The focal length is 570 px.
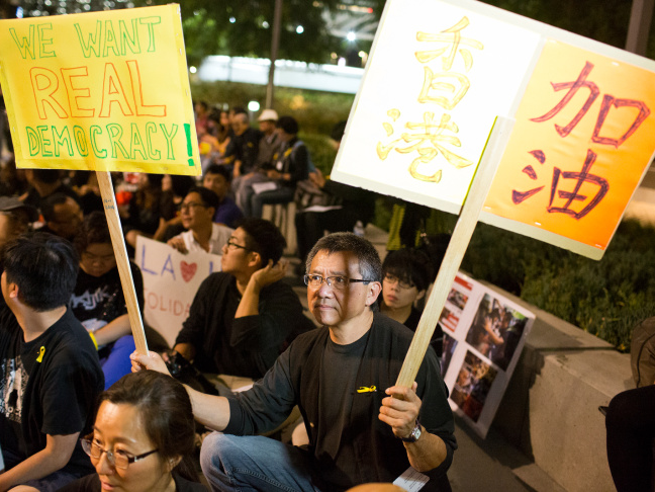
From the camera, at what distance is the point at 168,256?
4.80m

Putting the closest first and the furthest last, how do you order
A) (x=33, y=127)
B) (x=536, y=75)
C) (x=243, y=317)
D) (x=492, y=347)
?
(x=536, y=75) → (x=33, y=127) → (x=243, y=317) → (x=492, y=347)

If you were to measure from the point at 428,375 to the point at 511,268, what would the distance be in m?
3.48

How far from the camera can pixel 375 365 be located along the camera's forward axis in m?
2.21

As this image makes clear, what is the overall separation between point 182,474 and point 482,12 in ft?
6.40

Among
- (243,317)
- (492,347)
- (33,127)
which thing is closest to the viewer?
(33,127)

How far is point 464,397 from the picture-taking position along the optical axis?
4.17 m

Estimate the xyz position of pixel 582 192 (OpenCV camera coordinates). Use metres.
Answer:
(0.92, -0.19, 2.09)

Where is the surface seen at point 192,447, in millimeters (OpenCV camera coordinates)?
(-459, 686, 1926)

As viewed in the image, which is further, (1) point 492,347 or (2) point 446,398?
(1) point 492,347

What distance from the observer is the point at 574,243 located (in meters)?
2.11

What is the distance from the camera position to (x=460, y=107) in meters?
2.09

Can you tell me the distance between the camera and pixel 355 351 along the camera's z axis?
2.24 metres

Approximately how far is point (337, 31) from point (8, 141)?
969 cm

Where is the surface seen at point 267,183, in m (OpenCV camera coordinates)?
(-0.88, -0.91, 8.28)

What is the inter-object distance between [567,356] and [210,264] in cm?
269

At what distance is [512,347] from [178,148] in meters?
2.70

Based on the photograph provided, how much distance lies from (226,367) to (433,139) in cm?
221

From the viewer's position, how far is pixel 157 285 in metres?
4.87

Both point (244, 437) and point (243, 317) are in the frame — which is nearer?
point (244, 437)

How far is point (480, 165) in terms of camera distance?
1832 millimetres

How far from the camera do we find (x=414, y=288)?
3515mm

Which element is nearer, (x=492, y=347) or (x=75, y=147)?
(x=75, y=147)
